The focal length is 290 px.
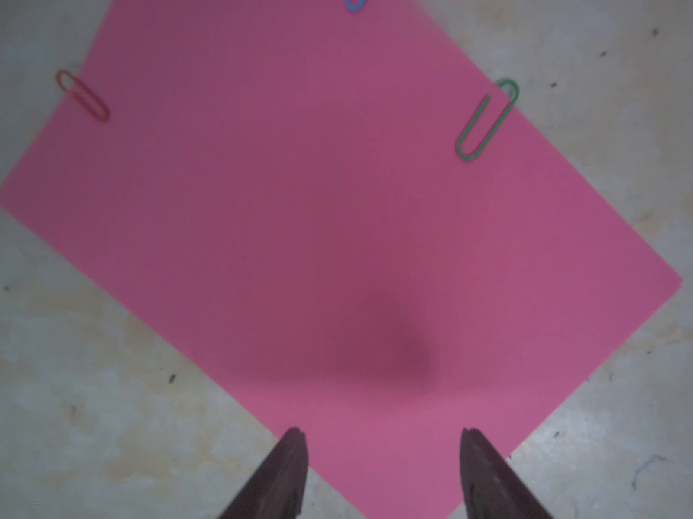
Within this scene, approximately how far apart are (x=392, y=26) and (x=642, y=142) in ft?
0.290

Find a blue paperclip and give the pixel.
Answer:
(357,5)

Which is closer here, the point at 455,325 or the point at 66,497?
the point at 455,325

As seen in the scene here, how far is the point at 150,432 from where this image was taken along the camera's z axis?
0.419 ft

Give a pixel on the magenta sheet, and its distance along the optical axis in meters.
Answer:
(309, 202), 0.107 meters

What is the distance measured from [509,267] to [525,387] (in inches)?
1.68

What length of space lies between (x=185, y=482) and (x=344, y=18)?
0.180 meters

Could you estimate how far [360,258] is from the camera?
0.348ft

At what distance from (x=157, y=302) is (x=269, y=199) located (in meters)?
0.060

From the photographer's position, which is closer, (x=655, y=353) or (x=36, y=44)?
(x=655, y=353)

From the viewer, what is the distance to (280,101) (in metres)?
0.106

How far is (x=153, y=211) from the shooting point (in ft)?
0.386

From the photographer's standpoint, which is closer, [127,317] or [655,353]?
[655,353]

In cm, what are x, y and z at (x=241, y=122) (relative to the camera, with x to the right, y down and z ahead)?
(-3.6, -4.5, 10.9)

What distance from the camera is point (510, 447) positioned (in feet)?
0.336

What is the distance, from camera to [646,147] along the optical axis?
0.087 meters

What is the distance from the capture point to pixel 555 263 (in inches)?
3.71

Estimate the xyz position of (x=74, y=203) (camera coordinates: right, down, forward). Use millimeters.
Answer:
(-102, -19, 123)

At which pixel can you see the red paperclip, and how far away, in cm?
(82, 95), 11.8 cm

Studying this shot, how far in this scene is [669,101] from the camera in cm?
8.5
